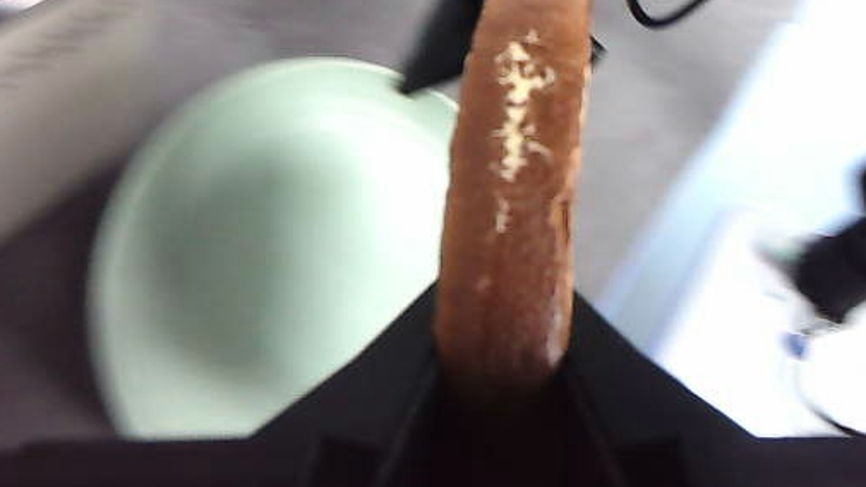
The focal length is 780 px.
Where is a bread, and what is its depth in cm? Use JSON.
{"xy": [506, 266], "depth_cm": 8.9}
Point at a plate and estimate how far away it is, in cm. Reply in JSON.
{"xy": [273, 222], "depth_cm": 42.2}
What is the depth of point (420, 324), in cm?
10.4
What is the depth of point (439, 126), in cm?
49.3
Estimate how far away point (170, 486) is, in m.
0.053
